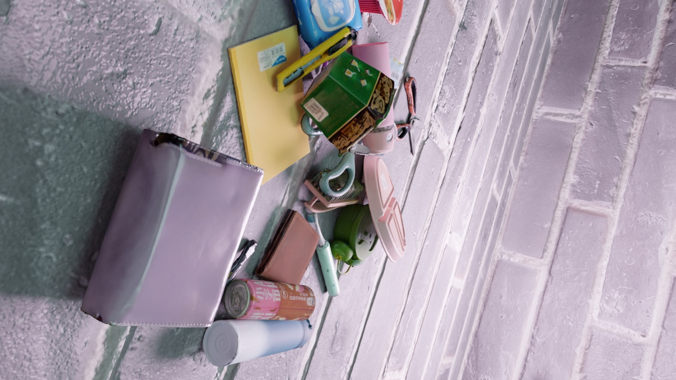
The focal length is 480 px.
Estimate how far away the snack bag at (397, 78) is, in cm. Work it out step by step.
Edges: (402, 62), (379, 155)
True size across the line of sight: about 19.2 cm
Apparent size = sqrt((402 - 379)^2 + (155 - 62)^2) = 96 px
Distance = focal length * true size / apparent size = 480 * 19.2 / 96 = 96.0 cm
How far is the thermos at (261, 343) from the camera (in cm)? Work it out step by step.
Edges: (202, 348), (309, 321)
True size across the line of sight: about 17.5 cm
Apparent size = sqrt((309 - 202)^2 + (348 - 321)^2) = 110 px
Distance = focal length * true size / apparent size = 480 * 17.5 / 110 = 76.4 cm
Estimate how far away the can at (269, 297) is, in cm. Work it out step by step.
Edges: (223, 298), (315, 302)
True size across the line of sight: about 14.1 cm
Apparent size = sqrt((315 - 223)^2 + (302 - 298)^2) = 92 px
Distance = focal length * true size / apparent size = 480 * 14.1 / 92 = 73.6 cm
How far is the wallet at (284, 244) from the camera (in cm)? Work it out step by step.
Edges: (297, 211), (262, 279)
True size across the line of sight: about 12.8 cm
Apparent size = sqrt((297 - 262)^2 + (279 - 211)^2) = 76 px
Distance = focal length * true size / apparent size = 480 * 12.8 / 76 = 80.8 cm
